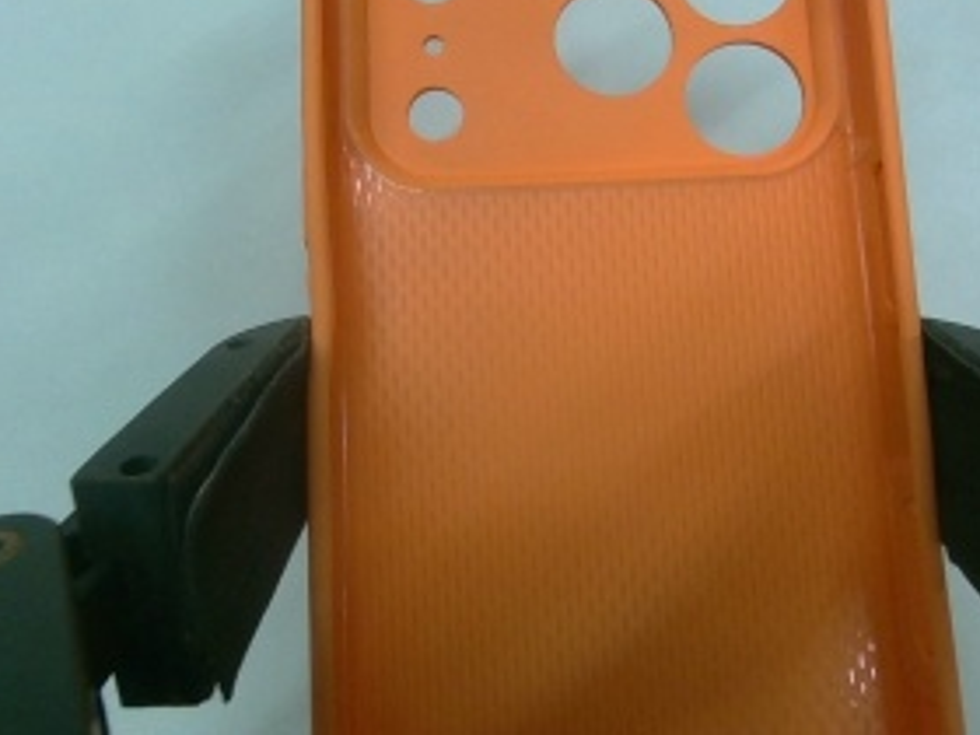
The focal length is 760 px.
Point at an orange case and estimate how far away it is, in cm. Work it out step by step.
Location: (624, 533)
Edges: (315, 319), (913, 310)
Size in the image = √((913 − 315)² + (319 − 310)²) = 598 px
Physical size ≈ 6.8 cm
Depth = focal length × physical size ÷ size in the image = 760 × 6.8 ÷ 598 = 8.6 cm
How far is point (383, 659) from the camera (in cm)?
8.7
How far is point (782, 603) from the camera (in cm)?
8.8
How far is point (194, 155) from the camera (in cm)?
15.8
